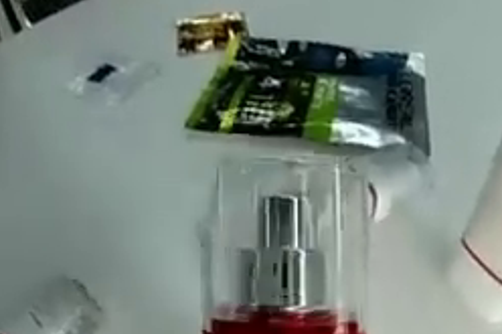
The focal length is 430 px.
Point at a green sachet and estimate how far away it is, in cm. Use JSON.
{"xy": [310, 92], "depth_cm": 29.2}
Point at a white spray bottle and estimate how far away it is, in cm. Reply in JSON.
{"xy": [284, 304], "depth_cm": 8.7}
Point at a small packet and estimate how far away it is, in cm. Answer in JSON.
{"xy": [108, 75], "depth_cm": 32.5}
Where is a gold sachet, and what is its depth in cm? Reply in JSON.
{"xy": [209, 31], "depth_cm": 35.8}
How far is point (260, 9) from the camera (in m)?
0.386
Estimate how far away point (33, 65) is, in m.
0.353
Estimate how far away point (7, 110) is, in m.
0.310
